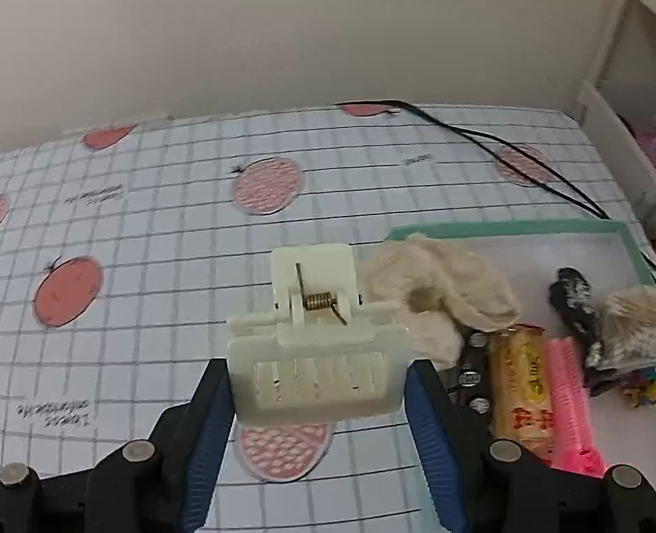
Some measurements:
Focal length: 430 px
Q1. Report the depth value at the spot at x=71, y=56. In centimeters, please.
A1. 41cm

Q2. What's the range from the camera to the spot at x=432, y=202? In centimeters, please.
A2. 37cm

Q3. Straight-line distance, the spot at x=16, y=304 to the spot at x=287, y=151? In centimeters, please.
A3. 29cm

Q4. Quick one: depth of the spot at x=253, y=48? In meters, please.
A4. 0.46m

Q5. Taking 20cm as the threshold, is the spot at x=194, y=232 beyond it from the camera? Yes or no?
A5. yes

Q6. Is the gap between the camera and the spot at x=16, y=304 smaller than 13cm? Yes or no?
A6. no

